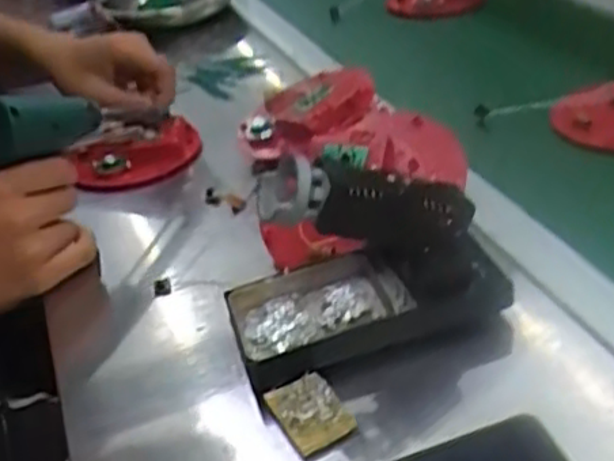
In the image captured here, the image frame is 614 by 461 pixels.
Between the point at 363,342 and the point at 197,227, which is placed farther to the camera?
the point at 197,227

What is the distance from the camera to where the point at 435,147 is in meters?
0.63

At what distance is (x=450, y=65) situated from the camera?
1098 mm

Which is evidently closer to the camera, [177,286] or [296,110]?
[177,286]

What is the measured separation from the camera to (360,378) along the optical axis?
48.5 cm

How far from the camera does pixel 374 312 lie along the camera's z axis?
49.8 cm

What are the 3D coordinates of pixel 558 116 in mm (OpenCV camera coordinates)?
(219, -99, 695)

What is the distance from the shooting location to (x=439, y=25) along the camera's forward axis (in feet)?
3.54

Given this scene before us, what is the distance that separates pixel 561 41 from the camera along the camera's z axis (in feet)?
3.54

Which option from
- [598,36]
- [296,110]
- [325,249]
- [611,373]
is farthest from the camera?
[598,36]

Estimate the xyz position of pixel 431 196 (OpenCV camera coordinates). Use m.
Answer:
(0.072, -0.020, 0.467)

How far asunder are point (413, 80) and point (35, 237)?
63.9cm

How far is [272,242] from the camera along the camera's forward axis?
0.59m

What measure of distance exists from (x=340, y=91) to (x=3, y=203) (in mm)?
270

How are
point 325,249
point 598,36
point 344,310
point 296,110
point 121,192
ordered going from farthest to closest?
point 598,36 > point 121,192 > point 296,110 > point 325,249 > point 344,310

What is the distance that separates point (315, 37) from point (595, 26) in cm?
37.0

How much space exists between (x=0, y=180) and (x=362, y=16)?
604mm

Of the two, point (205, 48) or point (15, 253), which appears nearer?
point (15, 253)

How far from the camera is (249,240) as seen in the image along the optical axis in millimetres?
587

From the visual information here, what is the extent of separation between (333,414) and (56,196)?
0.28 meters

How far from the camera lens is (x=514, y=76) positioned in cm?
110.7

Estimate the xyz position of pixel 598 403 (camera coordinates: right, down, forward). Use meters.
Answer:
(0.159, 0.094, 0.435)

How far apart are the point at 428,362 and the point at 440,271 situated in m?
0.06
